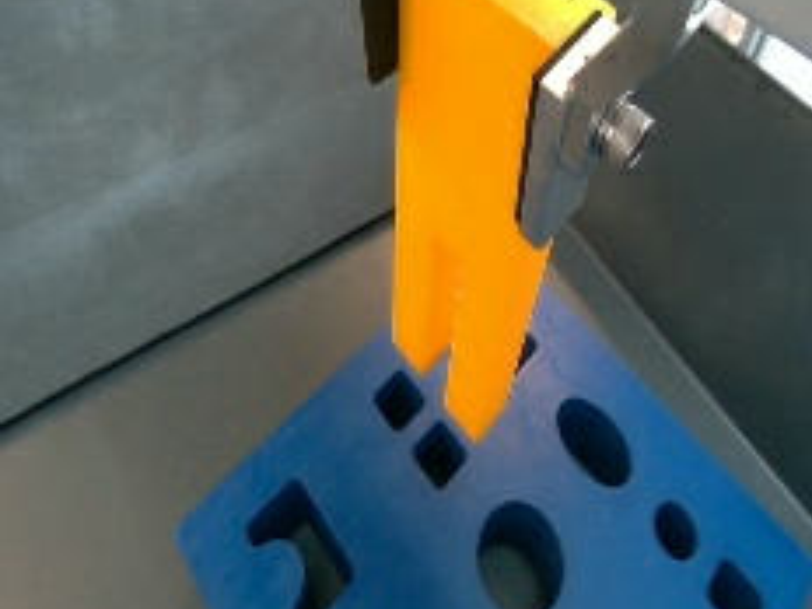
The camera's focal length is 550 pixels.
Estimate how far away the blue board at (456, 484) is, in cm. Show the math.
Actual size ≈ 27.0 cm
Edges: (222, 484), (736, 484)
Size in the image = 736 - 222 = 514 px
Depth = focal length · actual size / size in the image = 550 · 27.0 / 514 = 28.9 cm
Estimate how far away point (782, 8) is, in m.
0.066
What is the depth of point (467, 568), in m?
0.262
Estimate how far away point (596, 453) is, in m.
0.328
